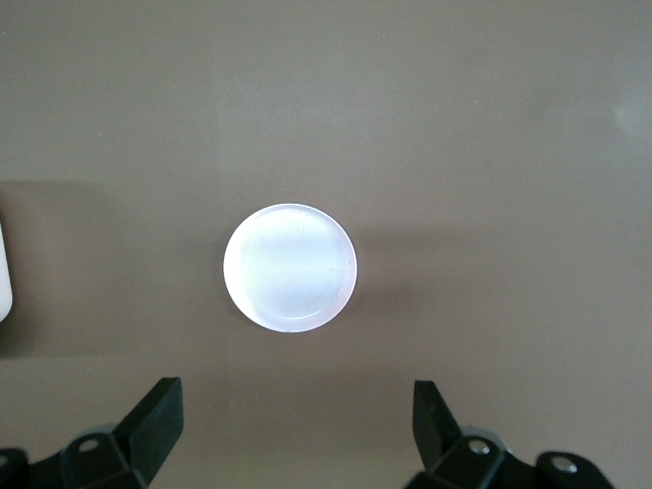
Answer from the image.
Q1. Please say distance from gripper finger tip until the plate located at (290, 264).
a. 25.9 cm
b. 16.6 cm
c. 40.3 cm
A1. c

